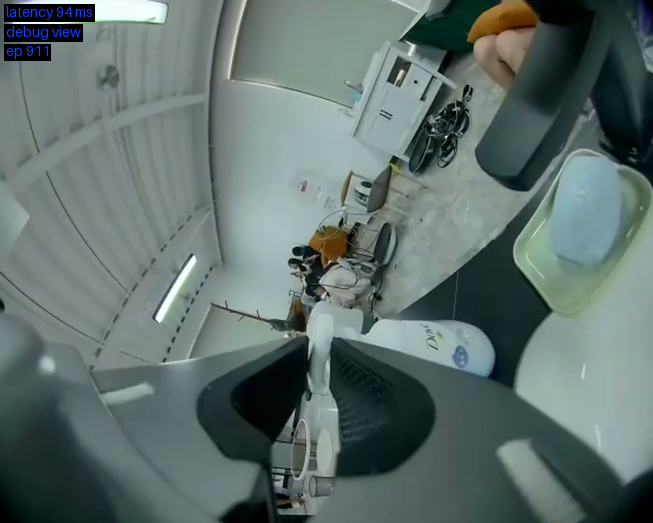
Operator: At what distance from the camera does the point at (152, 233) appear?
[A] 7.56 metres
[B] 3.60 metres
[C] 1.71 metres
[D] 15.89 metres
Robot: C
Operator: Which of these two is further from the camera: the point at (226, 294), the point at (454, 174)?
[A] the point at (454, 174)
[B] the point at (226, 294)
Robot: B
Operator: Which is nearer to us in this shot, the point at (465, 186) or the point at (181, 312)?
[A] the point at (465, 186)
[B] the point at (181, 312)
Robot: A
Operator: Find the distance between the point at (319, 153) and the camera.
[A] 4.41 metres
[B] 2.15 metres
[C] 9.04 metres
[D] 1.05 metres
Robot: B
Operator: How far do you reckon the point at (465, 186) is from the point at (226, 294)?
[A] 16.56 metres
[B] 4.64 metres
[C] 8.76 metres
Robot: B
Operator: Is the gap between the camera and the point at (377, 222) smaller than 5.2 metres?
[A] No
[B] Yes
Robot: B
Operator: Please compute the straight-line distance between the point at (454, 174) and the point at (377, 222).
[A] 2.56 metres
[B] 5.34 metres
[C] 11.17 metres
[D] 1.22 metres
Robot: D
